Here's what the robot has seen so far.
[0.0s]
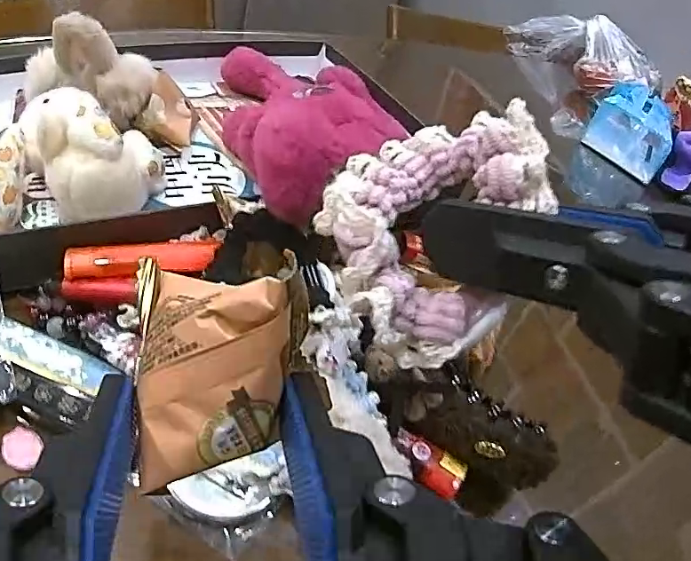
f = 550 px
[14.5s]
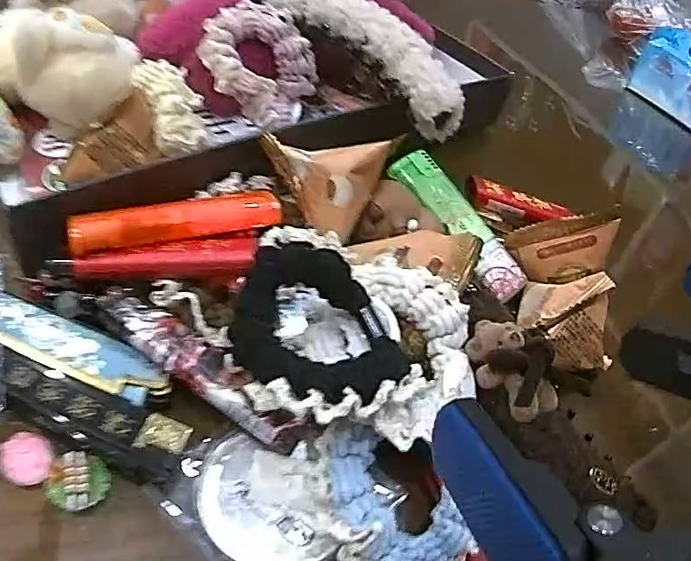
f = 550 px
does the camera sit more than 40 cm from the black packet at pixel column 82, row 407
no
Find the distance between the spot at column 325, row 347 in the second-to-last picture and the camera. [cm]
21.6
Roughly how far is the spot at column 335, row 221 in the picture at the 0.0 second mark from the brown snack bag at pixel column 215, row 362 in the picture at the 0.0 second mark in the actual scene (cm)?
4.3
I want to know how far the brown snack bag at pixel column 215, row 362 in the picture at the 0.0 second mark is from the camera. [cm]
10.7
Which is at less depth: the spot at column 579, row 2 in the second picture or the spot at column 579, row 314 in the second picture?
spot at column 579, row 314 in the second picture
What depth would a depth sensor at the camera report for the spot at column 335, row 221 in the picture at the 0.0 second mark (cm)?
12.7
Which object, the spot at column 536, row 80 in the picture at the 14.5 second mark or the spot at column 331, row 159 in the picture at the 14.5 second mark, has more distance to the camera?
spot at column 536, row 80 in the picture at the 14.5 second mark
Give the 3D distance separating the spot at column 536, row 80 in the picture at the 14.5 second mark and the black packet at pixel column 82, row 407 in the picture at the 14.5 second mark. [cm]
45.7
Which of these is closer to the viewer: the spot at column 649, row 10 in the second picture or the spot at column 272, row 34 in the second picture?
spot at column 272, row 34 in the second picture
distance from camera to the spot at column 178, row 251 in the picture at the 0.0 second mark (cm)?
25.0
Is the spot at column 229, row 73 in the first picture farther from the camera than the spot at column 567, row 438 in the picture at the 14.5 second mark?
yes
